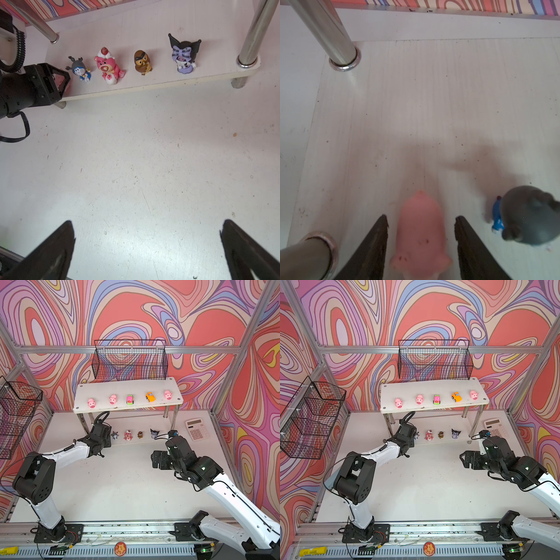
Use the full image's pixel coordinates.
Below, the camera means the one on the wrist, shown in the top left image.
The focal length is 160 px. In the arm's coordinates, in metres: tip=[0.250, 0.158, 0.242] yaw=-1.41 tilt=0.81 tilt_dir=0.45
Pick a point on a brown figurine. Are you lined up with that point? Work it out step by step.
Brown figurine: at (142, 62)
Spot straight below the gripper: (181, 203)
Gap right in the picture ≈ -0.049 m
Gap up in the picture ≈ 0.239 m
Picture right, in the arm's axes = (cos(yaw), sin(yaw)) = (cos(-1.41), sin(-1.41)) = (0.160, -0.987)
Picture up, in the arm's axes = (-sin(yaw), cos(yaw)) = (0.987, 0.160)
Move = gap right · picture right + gap up · picture up = -0.049 · (0.160, -0.987) + 0.239 · (0.987, 0.160) = (0.228, 0.087) m
Goal = tip + move = (0.250, 0.158) + (0.228, 0.087) = (0.478, 0.245) m
Distance to move = √(0.228² + 0.087²) = 0.244 m
Lined up (within 0.02 m)? 0.244 ≥ 0.02, so no
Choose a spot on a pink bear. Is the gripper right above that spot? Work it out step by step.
Pink bear: at (108, 65)
Spot straight below the gripper: (181, 203)
Gap right in the picture ≈ -0.119 m
Gap up in the picture ≈ 0.243 m
Picture right, in the arm's axes = (cos(yaw), sin(yaw)) = (cos(-1.41), sin(-1.41)) = (0.160, -0.987)
Picture up, in the arm's axes = (-sin(yaw), cos(yaw)) = (0.987, 0.160)
Move = gap right · picture right + gap up · picture up = -0.119 · (0.160, -0.987) + 0.243 · (0.987, 0.160) = (0.221, 0.156) m
Goal = tip + move = (0.250, 0.158) + (0.221, 0.156) = (0.471, 0.314) m
Distance to move = √(0.221² + 0.156²) = 0.271 m
Lined up (within 0.02 m)? 0.271 ≥ 0.02, so no
